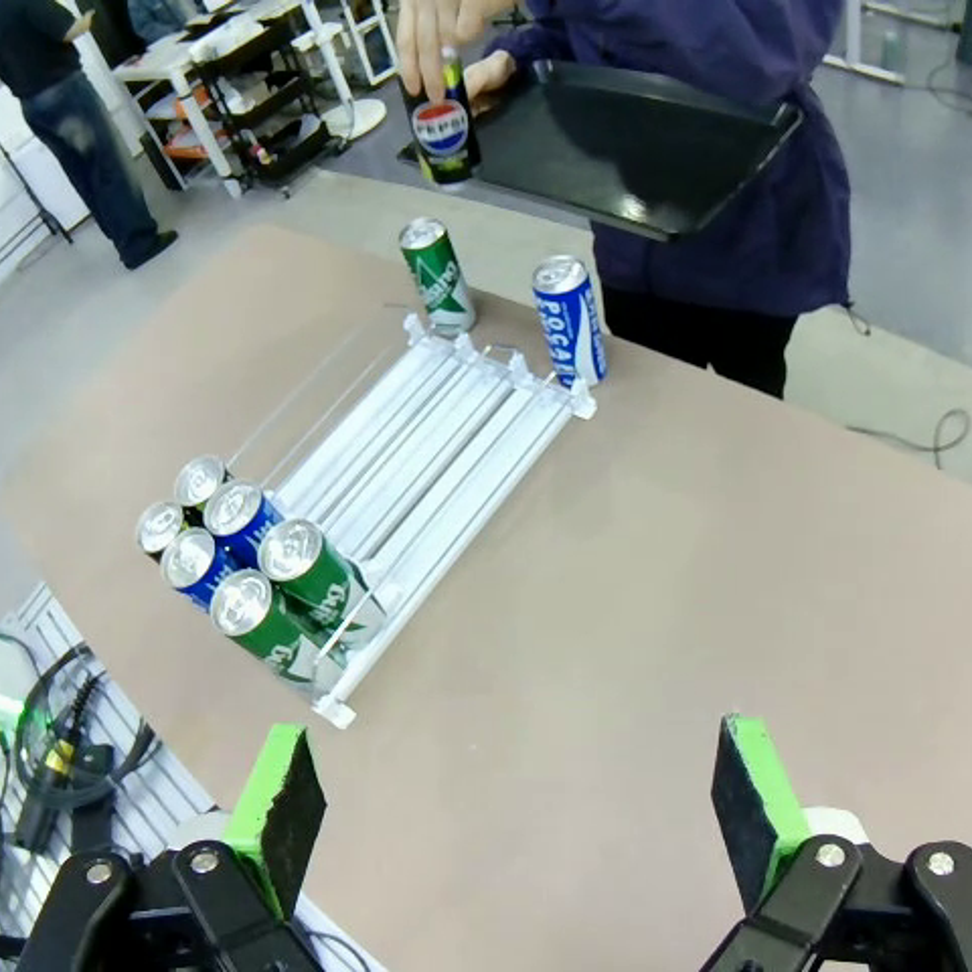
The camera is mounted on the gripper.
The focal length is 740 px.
From this photo, how wide is the blue can at column 561, row 282, in millimetres?
about 52mm
please estimate depth for the rack at column 403, row 464
I need it in millimetres.
about 709mm
please estimate depth for the blue can at column 561, row 282
I need it in millimetres.
about 622mm
How far does the camera sit from the green can at column 426, row 244, in millimetres?
about 700mm
